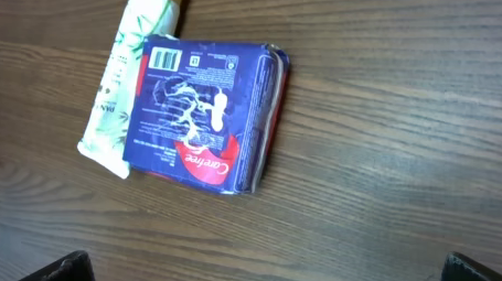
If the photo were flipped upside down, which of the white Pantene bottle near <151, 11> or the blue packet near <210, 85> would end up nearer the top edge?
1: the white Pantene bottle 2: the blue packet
2: the blue packet
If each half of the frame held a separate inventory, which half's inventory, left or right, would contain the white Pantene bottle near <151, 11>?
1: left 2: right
1: left
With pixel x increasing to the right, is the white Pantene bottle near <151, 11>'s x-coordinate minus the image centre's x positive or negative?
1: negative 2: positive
1: negative
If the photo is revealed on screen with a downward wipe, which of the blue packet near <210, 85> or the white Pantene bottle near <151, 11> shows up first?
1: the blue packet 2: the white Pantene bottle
2: the white Pantene bottle
